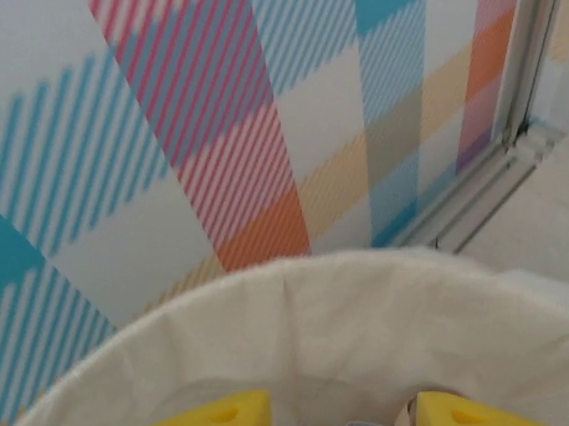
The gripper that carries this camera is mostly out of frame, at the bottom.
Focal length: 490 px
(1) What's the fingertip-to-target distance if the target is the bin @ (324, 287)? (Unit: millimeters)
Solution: about 113 millimeters
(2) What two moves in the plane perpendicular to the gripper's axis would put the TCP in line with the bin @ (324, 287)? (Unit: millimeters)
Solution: left by 7 millimeters and down by 38 millimeters
